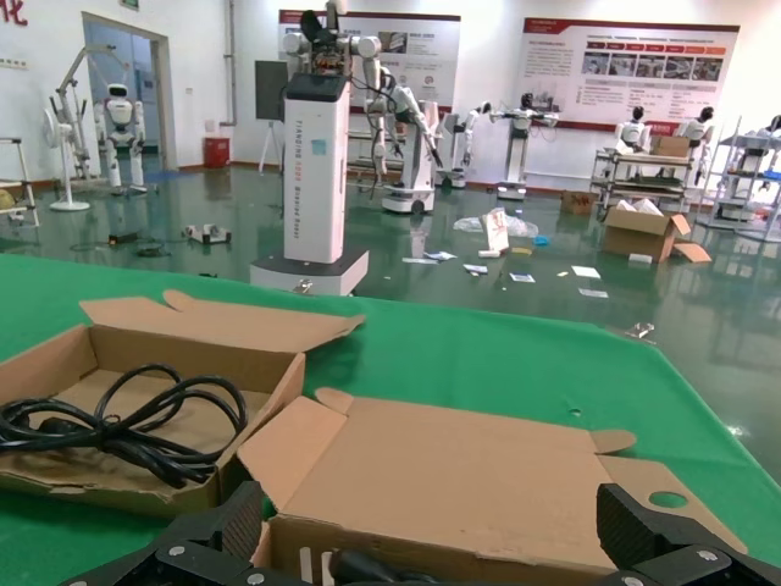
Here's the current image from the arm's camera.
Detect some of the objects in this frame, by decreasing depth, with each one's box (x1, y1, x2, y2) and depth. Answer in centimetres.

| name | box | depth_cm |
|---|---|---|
| white humanoid robot | [434, 101, 492, 189] | 679.6 |
| red box | [204, 138, 231, 168] | 673.5 |
| white humanoid robot | [489, 93, 559, 201] | 664.6 |
| wall poster board | [278, 10, 460, 111] | 648.6 |
| wall poster board | [520, 18, 740, 136] | 615.1 |
| brown cardboard box | [561, 192, 597, 215] | 607.2 |
| metal cart | [591, 149, 693, 212] | 578.1 |
| white humanoid robot | [615, 106, 650, 153] | 563.6 |
| brown cardboard box | [650, 137, 689, 157] | 556.7 |
| white humanoid robot | [382, 77, 442, 214] | 551.6 |
| white humanoid robot | [674, 106, 714, 184] | 546.0 |
| white humanoid robot | [94, 83, 146, 193] | 525.7 |
| clear plastic bag | [453, 216, 539, 238] | 488.9 |
| brown cardboard box | [602, 208, 710, 262] | 449.8 |
| metal cart | [0, 137, 39, 227] | 413.8 |
| white humanoid robot | [250, 1, 387, 295] | 250.7 |
| brown cardboard box | [0, 291, 364, 516] | 49.2 |
| black coiled cable | [0, 364, 248, 488] | 37.5 |
| brown cardboard box | [239, 389, 744, 586] | 33.5 |

